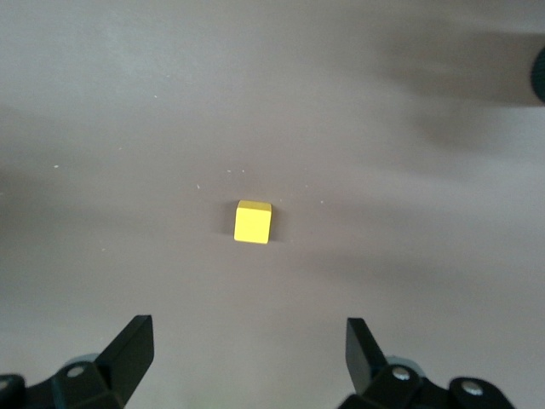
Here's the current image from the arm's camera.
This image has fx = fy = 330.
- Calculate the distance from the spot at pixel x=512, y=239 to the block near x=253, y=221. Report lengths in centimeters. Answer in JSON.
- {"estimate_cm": 42.4}
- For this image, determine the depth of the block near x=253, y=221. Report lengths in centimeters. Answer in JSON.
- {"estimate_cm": 48.0}
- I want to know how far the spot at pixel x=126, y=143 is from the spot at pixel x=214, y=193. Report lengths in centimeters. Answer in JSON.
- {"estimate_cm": 15.1}
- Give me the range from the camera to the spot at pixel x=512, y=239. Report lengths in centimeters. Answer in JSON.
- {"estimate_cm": 53.4}
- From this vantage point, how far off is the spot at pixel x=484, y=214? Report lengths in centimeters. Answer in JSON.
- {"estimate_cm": 52.3}
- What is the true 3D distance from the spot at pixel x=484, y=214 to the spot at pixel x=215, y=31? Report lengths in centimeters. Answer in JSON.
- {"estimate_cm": 49.5}
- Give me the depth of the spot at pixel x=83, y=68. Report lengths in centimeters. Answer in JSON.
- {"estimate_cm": 46.9}
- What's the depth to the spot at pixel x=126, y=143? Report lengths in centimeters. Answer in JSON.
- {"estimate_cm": 49.6}
